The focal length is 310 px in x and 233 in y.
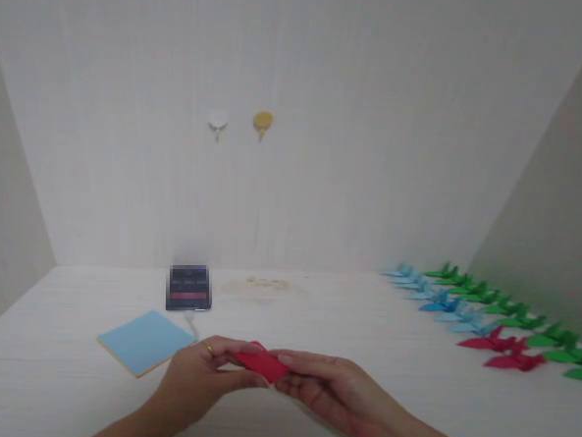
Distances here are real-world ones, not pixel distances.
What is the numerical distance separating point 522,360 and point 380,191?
35.5 centimetres

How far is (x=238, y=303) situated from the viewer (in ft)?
1.690

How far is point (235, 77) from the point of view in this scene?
0.466 metres

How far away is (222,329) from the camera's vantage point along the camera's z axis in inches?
17.33

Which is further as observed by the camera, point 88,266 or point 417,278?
point 417,278

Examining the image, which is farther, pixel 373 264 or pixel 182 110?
pixel 373 264

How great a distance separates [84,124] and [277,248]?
46.5 centimetres

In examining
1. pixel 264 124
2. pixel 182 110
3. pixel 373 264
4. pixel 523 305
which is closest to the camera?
pixel 182 110

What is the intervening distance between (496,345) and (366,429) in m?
0.317

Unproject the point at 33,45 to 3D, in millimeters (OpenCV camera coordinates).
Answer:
(-367, -343, 369)

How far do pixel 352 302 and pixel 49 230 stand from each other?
1.936ft

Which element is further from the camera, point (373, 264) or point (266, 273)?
point (373, 264)

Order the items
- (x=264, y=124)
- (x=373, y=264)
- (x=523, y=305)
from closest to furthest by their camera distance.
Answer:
(x=264, y=124) < (x=523, y=305) < (x=373, y=264)

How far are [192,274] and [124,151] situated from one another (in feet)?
1.069

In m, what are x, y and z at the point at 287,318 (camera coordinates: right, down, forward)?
(-0.008, 0.205, 0.492)

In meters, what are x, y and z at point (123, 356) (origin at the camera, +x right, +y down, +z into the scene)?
(-0.211, 0.241, 0.345)

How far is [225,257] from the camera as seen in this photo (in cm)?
62.6

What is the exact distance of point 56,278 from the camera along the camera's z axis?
1.598ft

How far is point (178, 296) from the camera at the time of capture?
49.2 centimetres

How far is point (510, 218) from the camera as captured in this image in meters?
0.710

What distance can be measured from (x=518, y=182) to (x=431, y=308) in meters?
0.319

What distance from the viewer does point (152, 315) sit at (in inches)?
17.06

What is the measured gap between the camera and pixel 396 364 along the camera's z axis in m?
0.445
